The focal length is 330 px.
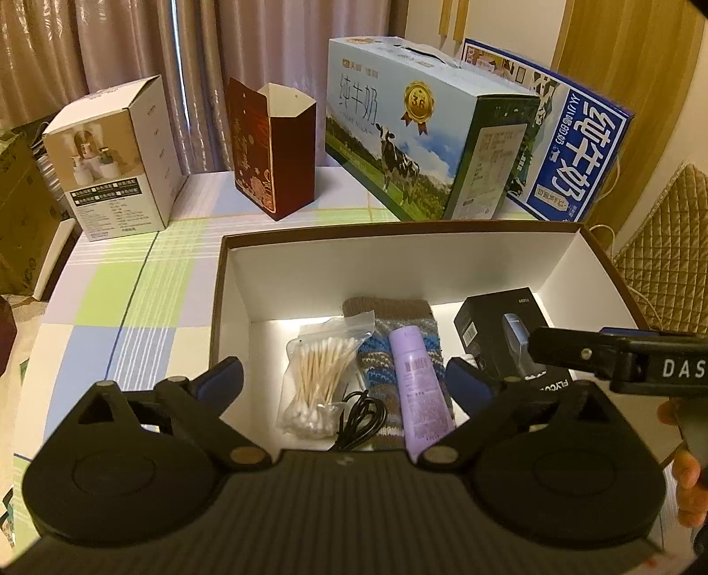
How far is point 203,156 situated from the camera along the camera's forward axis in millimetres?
1150

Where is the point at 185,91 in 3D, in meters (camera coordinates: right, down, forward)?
(-0.580, -0.688, 0.947)

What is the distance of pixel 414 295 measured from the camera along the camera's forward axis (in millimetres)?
312

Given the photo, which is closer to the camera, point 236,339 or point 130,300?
point 236,339

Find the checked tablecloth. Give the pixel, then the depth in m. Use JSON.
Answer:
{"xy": [132, 292], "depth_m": 0.324}

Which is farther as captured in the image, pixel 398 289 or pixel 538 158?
pixel 538 158

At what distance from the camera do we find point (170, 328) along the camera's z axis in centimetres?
30.2

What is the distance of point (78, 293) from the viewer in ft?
1.026

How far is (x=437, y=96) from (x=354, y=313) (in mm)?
223

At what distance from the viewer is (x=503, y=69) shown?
14.55 inches

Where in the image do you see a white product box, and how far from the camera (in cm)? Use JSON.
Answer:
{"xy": [115, 159], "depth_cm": 28.8}

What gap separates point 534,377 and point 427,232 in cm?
15.6

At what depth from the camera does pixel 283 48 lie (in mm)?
924

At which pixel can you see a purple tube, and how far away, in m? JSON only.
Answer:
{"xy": [418, 385], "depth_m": 0.242}

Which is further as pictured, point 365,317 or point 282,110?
point 282,110

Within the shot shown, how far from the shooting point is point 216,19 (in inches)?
30.99

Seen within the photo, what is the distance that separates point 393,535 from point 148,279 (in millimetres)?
384

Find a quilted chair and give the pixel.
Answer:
[664,247]

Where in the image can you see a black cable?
(360, 420)

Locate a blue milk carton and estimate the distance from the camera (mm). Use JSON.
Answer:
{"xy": [571, 155], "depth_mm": 356}

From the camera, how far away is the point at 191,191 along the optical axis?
0.442 metres

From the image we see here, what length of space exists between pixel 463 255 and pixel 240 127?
0.941 feet

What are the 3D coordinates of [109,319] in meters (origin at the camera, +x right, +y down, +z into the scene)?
(-0.264, 0.042, 0.299)
